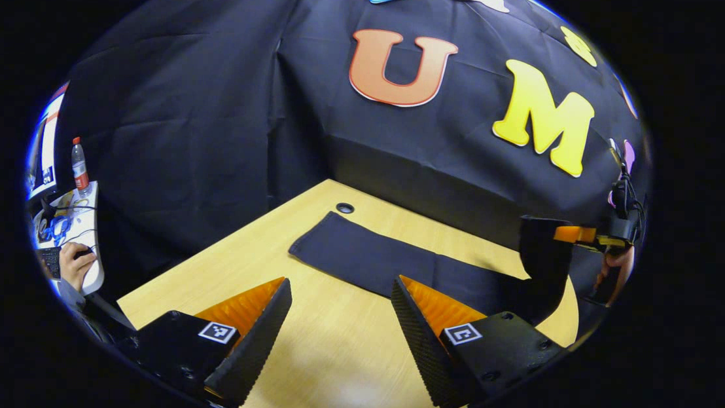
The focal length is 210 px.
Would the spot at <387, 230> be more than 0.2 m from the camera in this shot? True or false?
true
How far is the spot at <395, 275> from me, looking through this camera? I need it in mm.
402 mm
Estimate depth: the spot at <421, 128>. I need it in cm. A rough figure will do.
52 cm
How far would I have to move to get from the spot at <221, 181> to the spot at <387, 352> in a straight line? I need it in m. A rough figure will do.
0.73 m
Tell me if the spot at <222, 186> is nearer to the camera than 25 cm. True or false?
false
